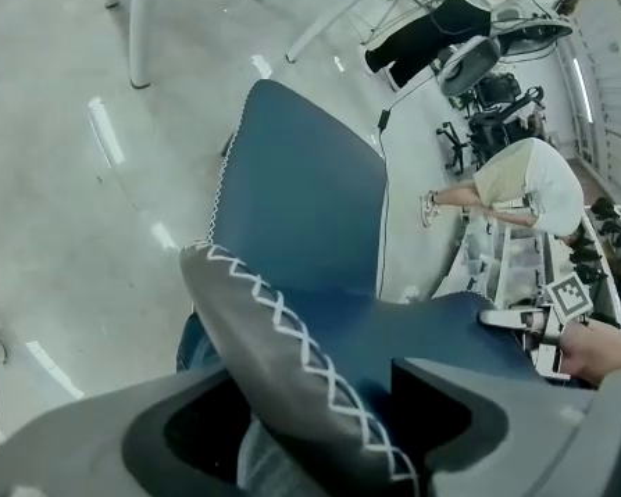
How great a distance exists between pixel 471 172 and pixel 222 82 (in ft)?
8.937

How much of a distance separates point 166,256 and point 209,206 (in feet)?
0.715

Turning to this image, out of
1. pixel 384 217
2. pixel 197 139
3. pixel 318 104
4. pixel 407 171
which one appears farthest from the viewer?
pixel 407 171

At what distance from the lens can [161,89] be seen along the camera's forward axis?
55.6 centimetres

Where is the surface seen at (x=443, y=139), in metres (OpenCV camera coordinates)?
(1.491, -1.252, 2.001)

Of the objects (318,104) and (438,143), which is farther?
(438,143)

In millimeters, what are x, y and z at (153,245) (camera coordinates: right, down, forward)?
(-491, -15, 576)

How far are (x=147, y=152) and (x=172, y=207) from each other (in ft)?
0.673

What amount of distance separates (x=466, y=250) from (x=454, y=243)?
0.247 meters

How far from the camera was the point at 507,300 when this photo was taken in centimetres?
114.8

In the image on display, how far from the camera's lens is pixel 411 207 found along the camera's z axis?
1.469m

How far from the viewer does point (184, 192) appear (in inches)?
24.84

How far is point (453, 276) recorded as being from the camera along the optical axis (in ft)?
4.953

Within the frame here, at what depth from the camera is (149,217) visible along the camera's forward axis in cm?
56.9

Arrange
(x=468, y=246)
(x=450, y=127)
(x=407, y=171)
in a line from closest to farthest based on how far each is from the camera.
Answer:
(x=407, y=171)
(x=468, y=246)
(x=450, y=127)

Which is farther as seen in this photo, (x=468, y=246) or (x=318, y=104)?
(x=468, y=246)

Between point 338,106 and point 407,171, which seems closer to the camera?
point 338,106

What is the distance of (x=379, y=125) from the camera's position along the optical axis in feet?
4.124

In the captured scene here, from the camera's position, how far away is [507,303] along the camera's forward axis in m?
1.134

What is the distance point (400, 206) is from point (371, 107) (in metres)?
0.691

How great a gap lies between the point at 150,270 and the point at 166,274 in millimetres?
50

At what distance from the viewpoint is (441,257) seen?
5.691ft

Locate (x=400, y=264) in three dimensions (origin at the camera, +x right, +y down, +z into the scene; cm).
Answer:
(61.1, 10.5, 135.3)
